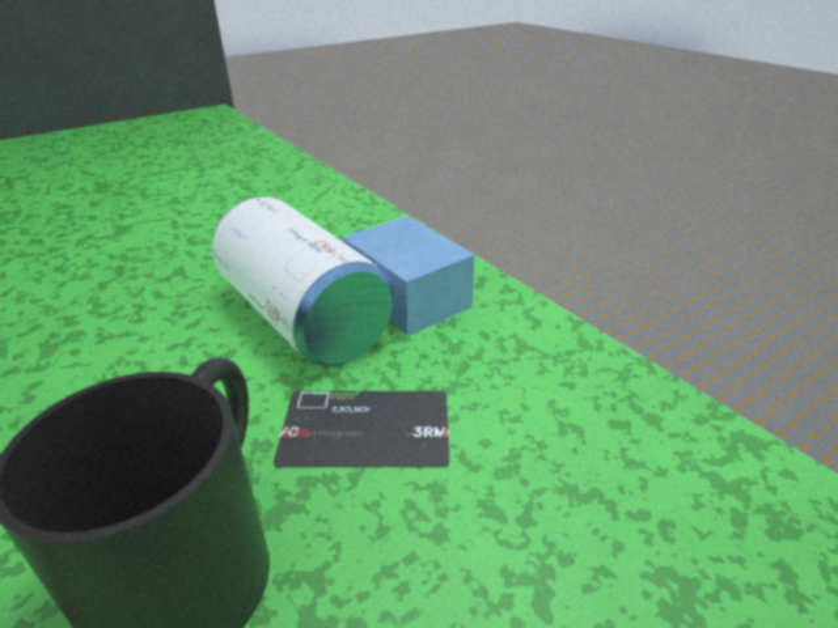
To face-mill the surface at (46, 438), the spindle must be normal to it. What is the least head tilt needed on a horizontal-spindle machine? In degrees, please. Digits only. 0
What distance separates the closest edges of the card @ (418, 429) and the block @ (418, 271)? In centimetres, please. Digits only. 5.1
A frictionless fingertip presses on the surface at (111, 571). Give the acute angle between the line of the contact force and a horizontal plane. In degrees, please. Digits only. 0
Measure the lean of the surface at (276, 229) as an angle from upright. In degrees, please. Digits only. 78
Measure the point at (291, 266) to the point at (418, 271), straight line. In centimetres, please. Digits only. 7.8
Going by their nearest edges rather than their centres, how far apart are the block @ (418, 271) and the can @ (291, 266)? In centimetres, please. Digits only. 0.9
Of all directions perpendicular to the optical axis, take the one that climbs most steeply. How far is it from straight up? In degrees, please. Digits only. 35
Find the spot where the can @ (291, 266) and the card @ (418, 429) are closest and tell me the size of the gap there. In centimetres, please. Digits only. 1.5
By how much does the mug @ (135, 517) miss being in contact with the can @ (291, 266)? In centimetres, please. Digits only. 4.9
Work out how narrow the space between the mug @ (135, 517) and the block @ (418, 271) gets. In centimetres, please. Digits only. 11.7
